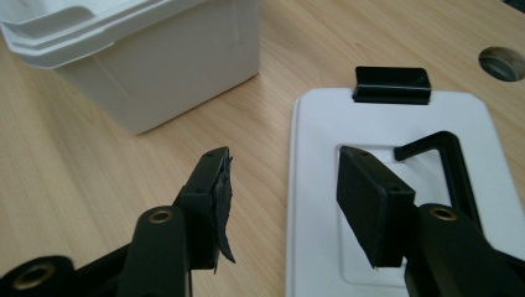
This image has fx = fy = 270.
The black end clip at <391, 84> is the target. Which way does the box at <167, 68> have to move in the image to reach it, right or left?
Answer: right
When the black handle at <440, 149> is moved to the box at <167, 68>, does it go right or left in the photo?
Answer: left
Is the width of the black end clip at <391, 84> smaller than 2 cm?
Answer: no
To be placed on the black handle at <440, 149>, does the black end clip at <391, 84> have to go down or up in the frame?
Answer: down
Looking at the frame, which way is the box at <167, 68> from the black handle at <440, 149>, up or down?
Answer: up
